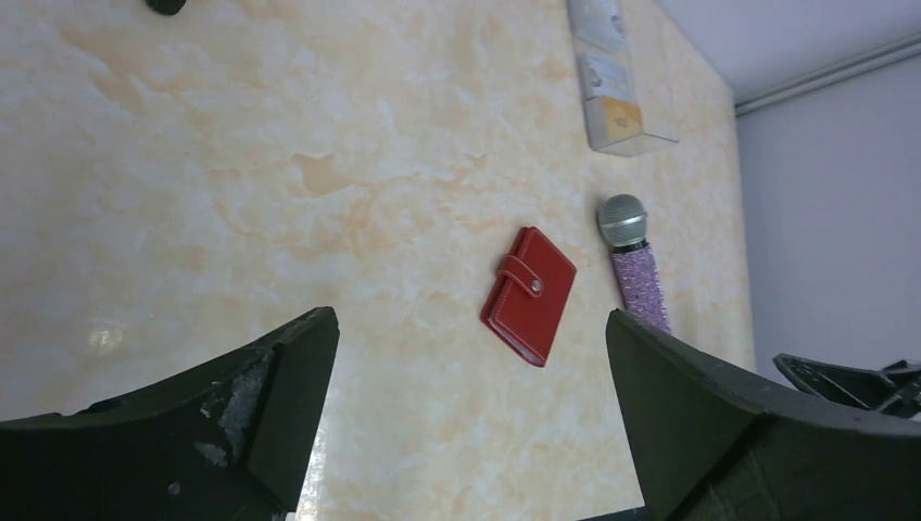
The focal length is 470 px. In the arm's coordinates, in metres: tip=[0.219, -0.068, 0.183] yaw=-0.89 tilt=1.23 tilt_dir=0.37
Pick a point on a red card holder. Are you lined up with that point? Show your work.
Red card holder: at (535, 274)
Where the gripper would land if lowered vertically: (276, 345)
Gap right in the image ~ 0.211 m
Gap up in the image ~ 0.071 m
Image right, in the arm's axes = (cos(yaw), sin(yaw)) = (cos(-0.89), sin(-0.89)) = (0.629, -0.777)
Image up, in the arm's axes = (-sin(yaw), cos(yaw)) = (0.777, 0.629)
Move = gap right * image right + gap up * image up = 0.211 * (0.629, -0.777) + 0.071 * (0.777, 0.629) = (0.188, -0.119) m
Target = tip + move = (0.219, -0.068) + (0.188, -0.119) = (0.407, -0.187) m
Length of the move = sqrt(0.188**2 + (-0.119)**2) = 0.222 m
Lined up (within 0.02 m)? 0.222 >= 0.02, so no
